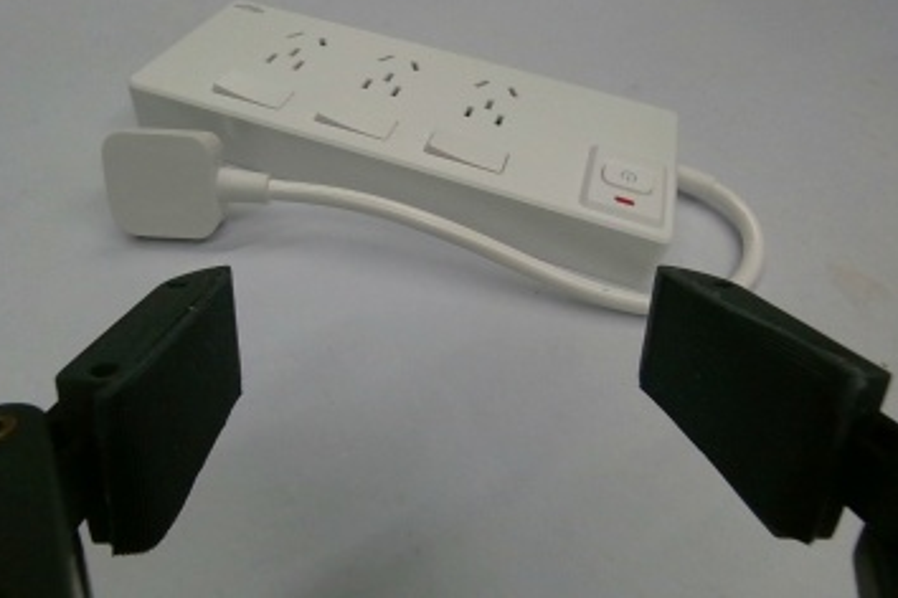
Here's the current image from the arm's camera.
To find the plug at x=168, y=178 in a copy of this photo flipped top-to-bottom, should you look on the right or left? Left
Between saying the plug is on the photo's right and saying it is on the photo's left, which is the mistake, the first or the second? The first
